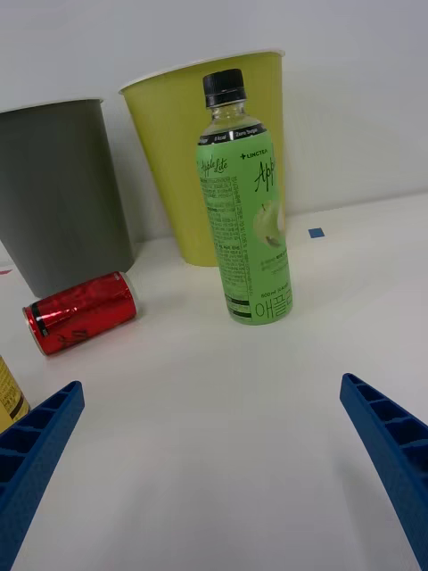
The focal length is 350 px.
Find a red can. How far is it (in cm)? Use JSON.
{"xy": [58, 322], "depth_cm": 33.4}
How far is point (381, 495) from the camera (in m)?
0.171
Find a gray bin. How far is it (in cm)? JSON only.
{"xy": [61, 207], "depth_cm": 42.2}
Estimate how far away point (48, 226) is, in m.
0.425
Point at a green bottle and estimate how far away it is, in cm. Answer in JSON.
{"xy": [238, 175], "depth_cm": 26.0}
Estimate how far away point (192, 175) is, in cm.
40.5
